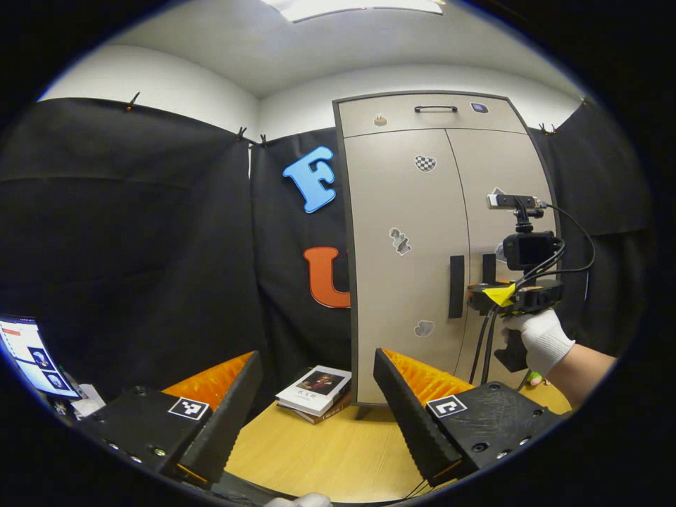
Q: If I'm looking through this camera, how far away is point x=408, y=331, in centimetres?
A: around 47.0 centimeters
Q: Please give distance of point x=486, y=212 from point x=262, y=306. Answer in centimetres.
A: around 105.2 centimeters
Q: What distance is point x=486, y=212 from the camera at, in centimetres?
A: around 41.4 centimeters
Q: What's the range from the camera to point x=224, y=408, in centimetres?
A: around 6.9 centimeters
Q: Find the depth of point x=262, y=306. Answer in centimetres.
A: around 106.8 centimeters
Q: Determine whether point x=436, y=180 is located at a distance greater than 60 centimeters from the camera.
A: no
